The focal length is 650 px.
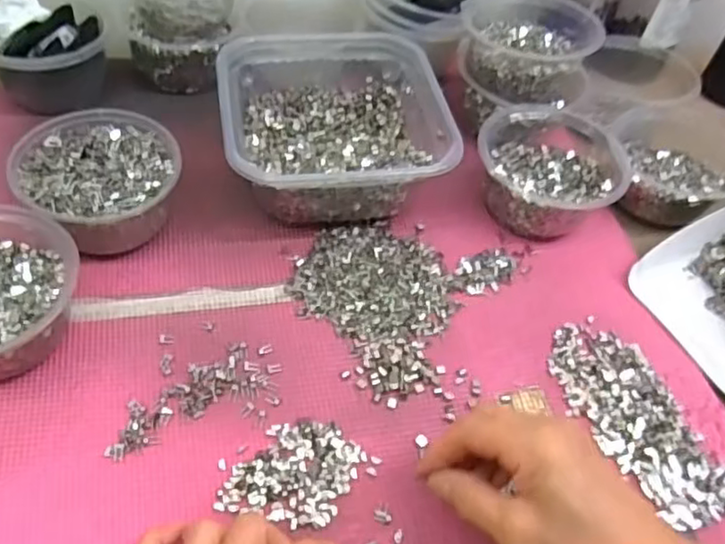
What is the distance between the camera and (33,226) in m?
0.415

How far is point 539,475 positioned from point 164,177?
31.2cm

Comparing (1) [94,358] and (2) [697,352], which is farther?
(2) [697,352]

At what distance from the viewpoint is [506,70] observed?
54.4cm

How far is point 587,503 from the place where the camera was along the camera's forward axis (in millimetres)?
291

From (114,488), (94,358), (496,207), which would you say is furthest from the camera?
(496,207)

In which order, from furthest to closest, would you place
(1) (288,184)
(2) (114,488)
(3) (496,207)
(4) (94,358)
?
(3) (496,207)
(1) (288,184)
(4) (94,358)
(2) (114,488)

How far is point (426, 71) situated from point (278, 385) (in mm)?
285

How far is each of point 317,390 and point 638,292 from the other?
261 mm

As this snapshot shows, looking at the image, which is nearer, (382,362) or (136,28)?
(382,362)

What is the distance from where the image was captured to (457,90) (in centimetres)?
60.3

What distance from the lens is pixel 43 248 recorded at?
0.421 meters

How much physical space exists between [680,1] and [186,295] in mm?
543

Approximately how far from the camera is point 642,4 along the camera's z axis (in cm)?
70.8

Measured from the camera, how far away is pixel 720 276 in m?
0.519

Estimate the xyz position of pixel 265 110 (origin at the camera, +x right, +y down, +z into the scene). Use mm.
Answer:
(-83, -138, 549)

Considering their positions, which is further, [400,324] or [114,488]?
[400,324]

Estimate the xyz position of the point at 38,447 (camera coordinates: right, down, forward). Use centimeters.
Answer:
(-19.4, 10.5, 37.8)

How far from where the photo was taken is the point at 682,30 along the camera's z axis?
678 mm

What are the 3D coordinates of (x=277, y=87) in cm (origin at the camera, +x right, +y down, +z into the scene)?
(-7.3, -15.9, 55.6)

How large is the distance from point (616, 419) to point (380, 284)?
18.1cm

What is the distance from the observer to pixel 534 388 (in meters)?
0.443

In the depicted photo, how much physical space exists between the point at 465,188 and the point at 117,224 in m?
0.274
